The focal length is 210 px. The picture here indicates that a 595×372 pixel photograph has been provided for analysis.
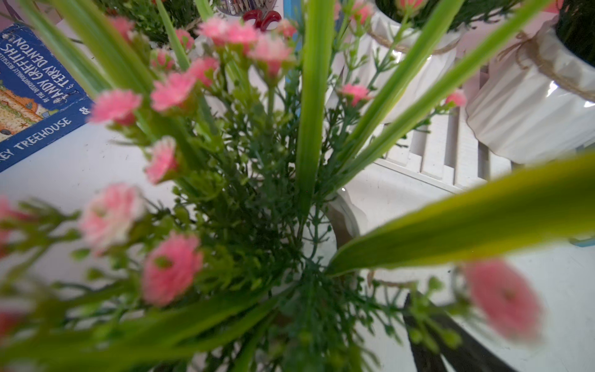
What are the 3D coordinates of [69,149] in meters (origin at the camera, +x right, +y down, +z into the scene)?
(-0.233, -0.032, 0.211)

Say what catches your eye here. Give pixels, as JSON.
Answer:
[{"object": "foliage", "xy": [244, 200]}]

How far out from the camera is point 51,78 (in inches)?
8.50

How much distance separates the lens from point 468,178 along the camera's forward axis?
0.193 meters

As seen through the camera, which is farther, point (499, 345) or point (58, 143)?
point (58, 143)

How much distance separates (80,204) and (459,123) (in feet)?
1.253

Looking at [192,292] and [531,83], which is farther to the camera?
[531,83]

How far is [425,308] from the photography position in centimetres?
7.9

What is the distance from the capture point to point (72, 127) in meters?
0.219

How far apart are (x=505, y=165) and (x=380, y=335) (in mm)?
192

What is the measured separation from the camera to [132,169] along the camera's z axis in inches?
8.04

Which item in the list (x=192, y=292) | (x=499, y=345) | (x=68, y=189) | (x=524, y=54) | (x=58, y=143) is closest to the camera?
(x=192, y=292)

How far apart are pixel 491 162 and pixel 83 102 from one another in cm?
41.5

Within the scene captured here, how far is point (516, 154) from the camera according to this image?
197 millimetres

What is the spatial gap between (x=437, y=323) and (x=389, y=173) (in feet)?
0.513

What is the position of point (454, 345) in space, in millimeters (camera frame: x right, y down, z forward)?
(49, 47, 64)

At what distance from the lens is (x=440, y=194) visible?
203mm

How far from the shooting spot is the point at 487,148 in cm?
21.5
